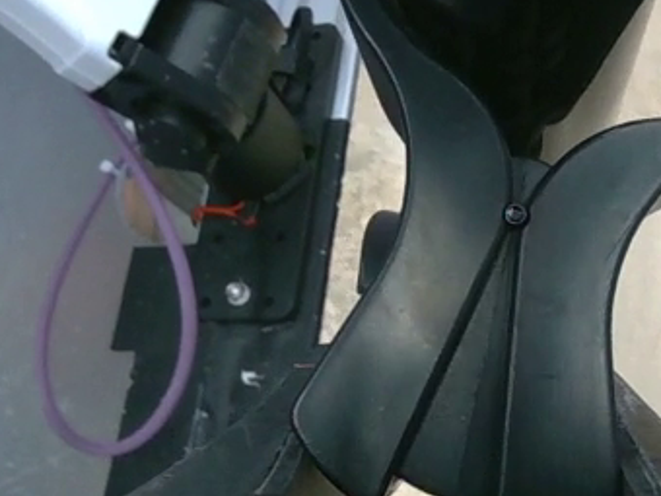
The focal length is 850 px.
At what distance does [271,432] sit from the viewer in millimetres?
107

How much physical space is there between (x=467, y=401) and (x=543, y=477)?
0.041 feet

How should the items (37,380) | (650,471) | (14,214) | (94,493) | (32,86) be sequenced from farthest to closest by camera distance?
(32,86) → (14,214) → (37,380) → (94,493) → (650,471)

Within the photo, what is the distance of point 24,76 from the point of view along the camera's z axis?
2.126 feet

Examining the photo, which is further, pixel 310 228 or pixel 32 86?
pixel 32 86

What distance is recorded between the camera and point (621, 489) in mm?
92

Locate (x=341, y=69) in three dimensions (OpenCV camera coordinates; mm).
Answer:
(9, -114, 547)

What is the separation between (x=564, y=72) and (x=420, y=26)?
0.019 metres

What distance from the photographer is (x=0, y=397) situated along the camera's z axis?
0.536 meters

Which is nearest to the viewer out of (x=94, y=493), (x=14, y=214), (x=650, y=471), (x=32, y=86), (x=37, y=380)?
(x=650, y=471)

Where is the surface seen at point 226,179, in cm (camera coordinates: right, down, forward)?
(-5.5, -3.8, 48.7)

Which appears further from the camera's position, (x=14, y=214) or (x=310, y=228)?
(x=14, y=214)

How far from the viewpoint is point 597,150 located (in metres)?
0.098

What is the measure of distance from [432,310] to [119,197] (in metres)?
0.488

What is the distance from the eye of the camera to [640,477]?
87 millimetres

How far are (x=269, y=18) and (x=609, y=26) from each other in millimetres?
338

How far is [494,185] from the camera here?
0.099 meters

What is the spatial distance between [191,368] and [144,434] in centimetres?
5.1

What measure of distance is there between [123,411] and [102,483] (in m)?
0.040

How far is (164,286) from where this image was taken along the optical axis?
52.2cm

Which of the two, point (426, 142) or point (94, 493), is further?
point (94, 493)

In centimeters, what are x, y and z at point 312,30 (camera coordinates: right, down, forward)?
(-0.9, -14.0, 55.5)

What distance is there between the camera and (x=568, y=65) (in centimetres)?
10.4
